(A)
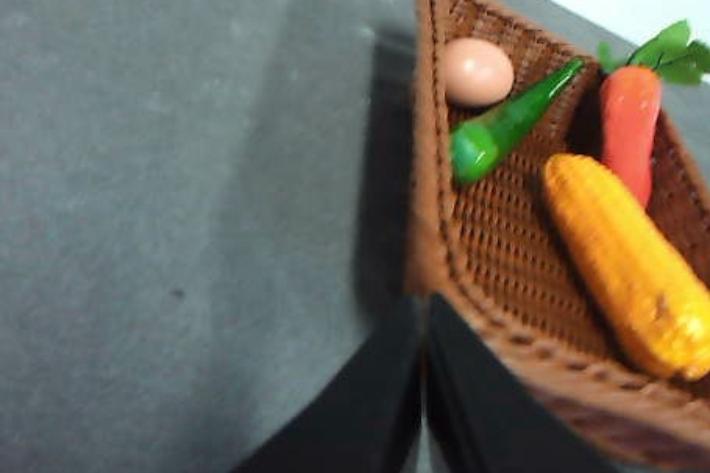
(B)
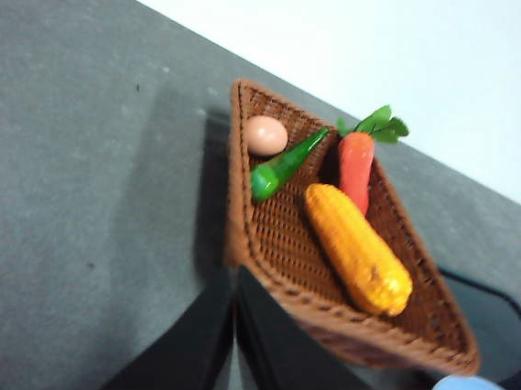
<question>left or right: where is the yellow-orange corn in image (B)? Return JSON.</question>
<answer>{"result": "right"}</answer>
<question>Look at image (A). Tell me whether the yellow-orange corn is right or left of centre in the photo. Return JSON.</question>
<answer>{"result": "right"}</answer>
